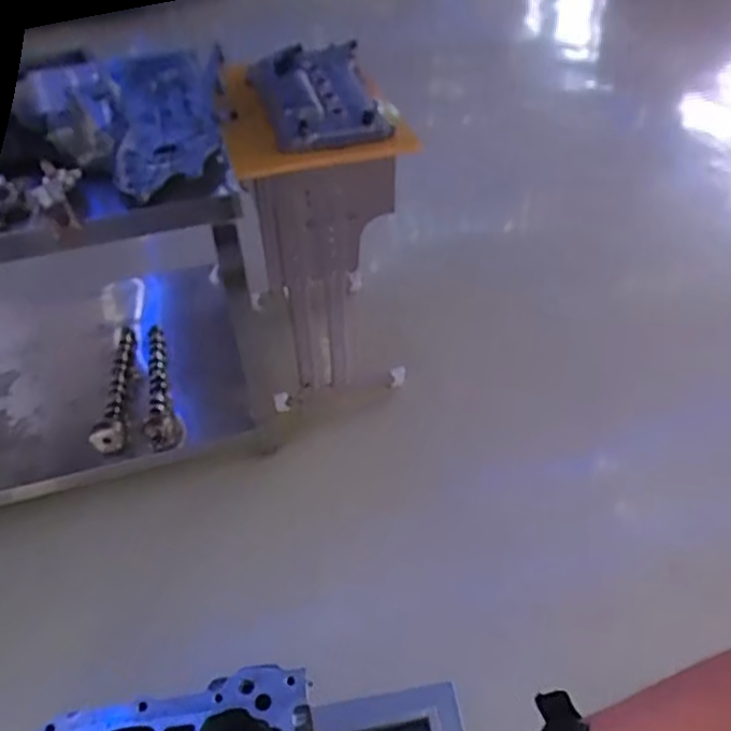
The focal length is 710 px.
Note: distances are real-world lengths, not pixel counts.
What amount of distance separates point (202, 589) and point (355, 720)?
942mm

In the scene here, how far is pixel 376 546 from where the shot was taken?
2.214 metres

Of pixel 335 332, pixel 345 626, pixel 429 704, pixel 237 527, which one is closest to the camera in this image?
pixel 429 704

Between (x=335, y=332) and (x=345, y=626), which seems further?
(x=345, y=626)

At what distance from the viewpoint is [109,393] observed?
175.7 centimetres

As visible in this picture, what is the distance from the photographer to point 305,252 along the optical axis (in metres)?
1.606

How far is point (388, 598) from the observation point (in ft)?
7.492

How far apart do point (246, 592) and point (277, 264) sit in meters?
0.993

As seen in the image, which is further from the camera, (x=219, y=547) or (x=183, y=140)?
(x=219, y=547)

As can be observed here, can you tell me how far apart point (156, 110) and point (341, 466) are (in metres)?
1.061

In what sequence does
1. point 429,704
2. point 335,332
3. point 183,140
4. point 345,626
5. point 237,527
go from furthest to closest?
point 345,626 > point 237,527 > point 335,332 > point 183,140 > point 429,704

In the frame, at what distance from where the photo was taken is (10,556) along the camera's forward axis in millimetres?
1783

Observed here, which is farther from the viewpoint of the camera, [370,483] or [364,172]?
[370,483]

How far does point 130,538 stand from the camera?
6.212 ft

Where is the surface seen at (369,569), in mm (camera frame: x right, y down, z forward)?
(12, 632, 2204)

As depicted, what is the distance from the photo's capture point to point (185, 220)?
51.48 inches

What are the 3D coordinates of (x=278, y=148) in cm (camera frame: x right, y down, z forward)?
(-17.9, -44.8, 146.9)

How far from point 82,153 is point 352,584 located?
4.786ft

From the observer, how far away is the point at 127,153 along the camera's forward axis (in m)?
1.330

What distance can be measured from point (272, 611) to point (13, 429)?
897 mm

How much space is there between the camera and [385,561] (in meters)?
2.241

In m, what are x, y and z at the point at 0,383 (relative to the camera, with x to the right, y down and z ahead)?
(-0.948, 0.046, 1.845)

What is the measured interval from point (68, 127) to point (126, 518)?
3.346ft
